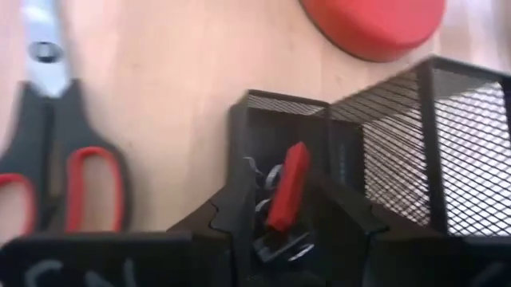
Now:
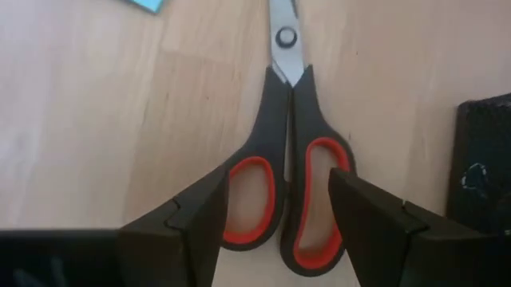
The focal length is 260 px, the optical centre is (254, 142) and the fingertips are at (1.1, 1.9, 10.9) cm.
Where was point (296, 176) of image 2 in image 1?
[61, 189]
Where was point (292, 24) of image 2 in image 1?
[54, 39]
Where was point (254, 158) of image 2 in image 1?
[7, 175]
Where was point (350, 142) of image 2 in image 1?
[127, 149]
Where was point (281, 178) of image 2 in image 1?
[43, 193]
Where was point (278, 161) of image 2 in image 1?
[38, 177]
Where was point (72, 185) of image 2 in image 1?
out of view
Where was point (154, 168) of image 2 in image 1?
out of view
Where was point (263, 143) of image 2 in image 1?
[20, 161]
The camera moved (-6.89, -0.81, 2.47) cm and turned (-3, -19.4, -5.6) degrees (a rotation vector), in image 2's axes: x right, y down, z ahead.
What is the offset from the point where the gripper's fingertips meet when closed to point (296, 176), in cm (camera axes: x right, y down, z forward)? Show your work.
Same point in image 1: (61, 189)
Lens distortion: small
Corrected for the turn = (61, 189) rotated by (3, 19.4, 5.6) degrees = (172, 157)
Disparity in x = 172 − 296 = -124 px
Pixels from centre = 172 − 254 = -82 px
Depth = (focal length × move right − pixels from centre × move ahead) / disparity = (260 × (-6.89) − (-82) × 2.47) / (-124) = (-1791.4 − (-202.54)) / (-124) = -1588.86 / (-124) = 12.8 cm
Right of the camera = (x − centre x) × depth / focal length = (296 − 254) × 12.8 / 260 = 2.1 cm
Down from the camera = (y − centre y) × depth / focal length = (176 − 142) × 12.8 / 260 = 1.7 cm
Offset = (right, down, depth) − fingertips = (2.1, 1.7, 12.8) − (1.1, 1.9, 10.9) = (1.0, -0.2, 1.9) cm
Between the fingers? no
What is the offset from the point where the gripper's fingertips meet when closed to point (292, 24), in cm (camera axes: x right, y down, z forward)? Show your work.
Same point in image 1: (54, 39)
Lens distortion: small
Corrected for the turn = (54, 39) rotated by (3, 19.4, 5.6) degrees = (175, 29)
Disparity in x = 175 − 292 = -117 px
Pixels from centre = 175 − 254 = -79 px
Depth = (focal length × move right − pixels from centre × move ahead) / disparity = (260 × (-6.89) − (-79) × 2.47) / (-117) = (-1791.4 − (-195.13)) / (-117) = -1596.27 / (-117) = 13.6 cm
Right of the camera = (x − centre x) × depth / focal length = (292 − 254) × 13.6 / 260 = 2.0 cm
Down from the camera = (y − centre y) × depth / focal length = (24 − 142) × 13.6 / 260 = -6.2 cm
Offset = (right, down, depth) − fingertips = (2.0, -6.2, 13.6) − (1.1, 1.9, 10.9) = (0.9, -8.1, 2.7) cm
Between the fingers? no
